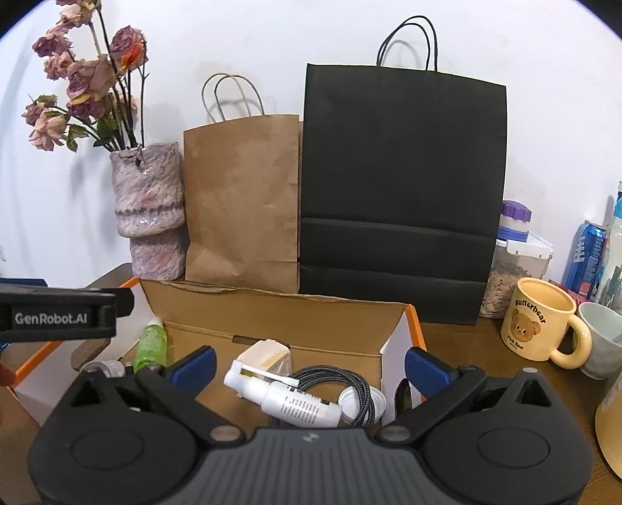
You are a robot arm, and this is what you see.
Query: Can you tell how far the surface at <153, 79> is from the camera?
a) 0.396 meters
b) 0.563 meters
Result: a
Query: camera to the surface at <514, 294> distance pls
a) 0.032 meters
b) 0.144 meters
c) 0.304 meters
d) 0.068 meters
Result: c
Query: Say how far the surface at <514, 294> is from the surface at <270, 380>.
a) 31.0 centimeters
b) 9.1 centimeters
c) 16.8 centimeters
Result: a
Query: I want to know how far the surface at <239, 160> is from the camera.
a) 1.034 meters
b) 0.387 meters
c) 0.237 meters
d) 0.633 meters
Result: b
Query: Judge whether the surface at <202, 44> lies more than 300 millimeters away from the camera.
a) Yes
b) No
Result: a
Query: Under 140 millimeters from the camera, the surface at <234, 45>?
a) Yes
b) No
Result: b
